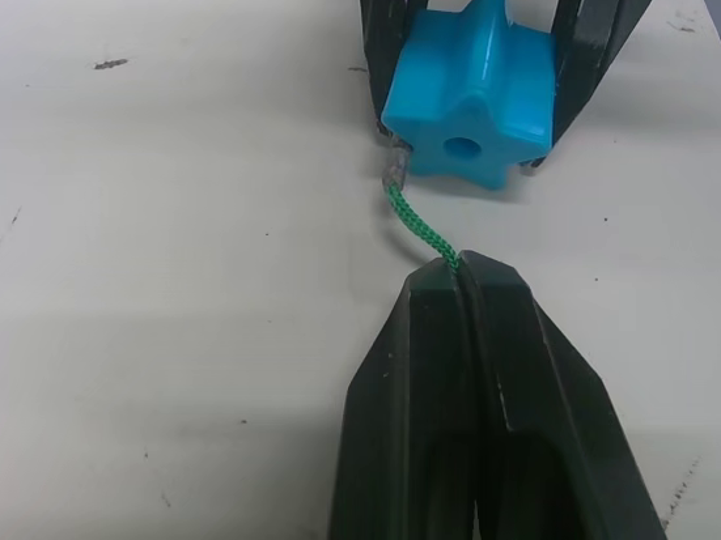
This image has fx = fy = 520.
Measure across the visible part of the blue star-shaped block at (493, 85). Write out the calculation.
Actual size ≈ 3.2 cm
Opposite edges: (397, 67), (552, 97)
Size in pixels = √((552 − 397)² + (97 − 67)²) = 158 px
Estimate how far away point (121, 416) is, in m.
0.090
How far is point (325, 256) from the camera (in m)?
0.109
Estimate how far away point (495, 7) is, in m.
0.108
